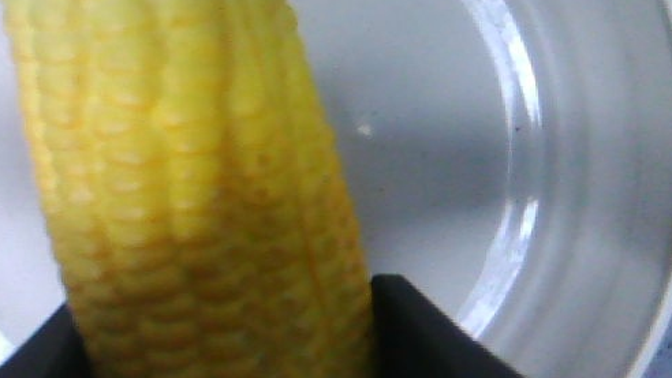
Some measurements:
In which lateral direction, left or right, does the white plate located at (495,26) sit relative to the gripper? right
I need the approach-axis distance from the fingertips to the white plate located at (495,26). 2in
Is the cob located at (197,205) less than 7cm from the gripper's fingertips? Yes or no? yes
